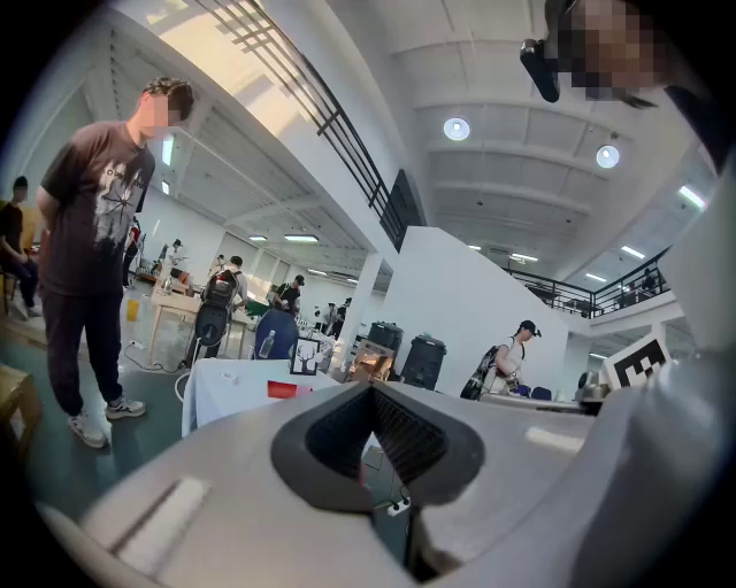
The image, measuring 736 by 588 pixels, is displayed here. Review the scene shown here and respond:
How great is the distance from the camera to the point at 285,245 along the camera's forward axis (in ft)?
15.660

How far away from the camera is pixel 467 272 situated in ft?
10.819

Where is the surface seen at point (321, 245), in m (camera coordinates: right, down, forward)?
(-1.277, -1.349, 4.419)

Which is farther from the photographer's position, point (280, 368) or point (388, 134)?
point (388, 134)

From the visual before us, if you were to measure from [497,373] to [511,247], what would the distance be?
626.3cm

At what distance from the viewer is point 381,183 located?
300.2cm

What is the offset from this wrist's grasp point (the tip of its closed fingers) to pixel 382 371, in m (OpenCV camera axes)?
(0.160, 0.945, 2.060)

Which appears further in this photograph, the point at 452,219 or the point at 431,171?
the point at 452,219

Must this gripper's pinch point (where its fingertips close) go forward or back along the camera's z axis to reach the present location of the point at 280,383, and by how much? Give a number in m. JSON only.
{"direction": "forward", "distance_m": 0.529}

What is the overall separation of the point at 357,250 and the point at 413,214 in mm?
2472

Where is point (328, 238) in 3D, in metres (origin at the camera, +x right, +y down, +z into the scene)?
(-0.986, -1.381, 3.978)

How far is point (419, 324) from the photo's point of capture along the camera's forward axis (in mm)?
3405

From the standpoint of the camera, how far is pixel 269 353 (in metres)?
1.351

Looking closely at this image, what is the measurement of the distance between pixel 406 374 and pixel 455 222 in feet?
18.347

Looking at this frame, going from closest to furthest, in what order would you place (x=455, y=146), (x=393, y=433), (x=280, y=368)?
(x=393, y=433)
(x=280, y=368)
(x=455, y=146)

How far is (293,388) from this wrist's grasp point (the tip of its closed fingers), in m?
0.729

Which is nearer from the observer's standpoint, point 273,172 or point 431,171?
point 273,172

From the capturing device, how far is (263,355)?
130.6cm

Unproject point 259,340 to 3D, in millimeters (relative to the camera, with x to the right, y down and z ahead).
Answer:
(-966, 393, 1350)

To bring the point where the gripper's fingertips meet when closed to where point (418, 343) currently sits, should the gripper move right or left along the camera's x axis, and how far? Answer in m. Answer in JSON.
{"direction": "right", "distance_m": 0.778}

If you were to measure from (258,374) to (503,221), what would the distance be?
22.522ft

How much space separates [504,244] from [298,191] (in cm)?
697.3

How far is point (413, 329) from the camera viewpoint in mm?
3429

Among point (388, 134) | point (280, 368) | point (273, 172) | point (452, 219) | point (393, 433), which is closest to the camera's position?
point (393, 433)

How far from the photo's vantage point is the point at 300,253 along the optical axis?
4934mm

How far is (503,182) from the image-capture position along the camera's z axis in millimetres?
3470

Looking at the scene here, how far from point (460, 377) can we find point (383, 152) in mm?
4697
